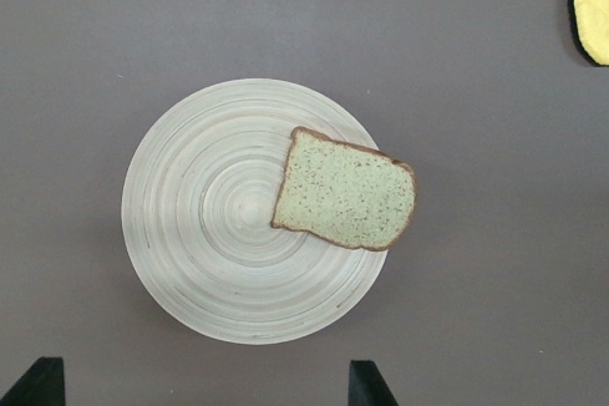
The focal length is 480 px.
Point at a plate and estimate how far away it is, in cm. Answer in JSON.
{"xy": [242, 280], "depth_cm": 56.5}
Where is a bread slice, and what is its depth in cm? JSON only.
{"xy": [348, 194], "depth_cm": 51.5}
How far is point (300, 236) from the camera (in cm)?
56.1
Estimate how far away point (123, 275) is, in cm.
58.5
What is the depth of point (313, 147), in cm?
51.7
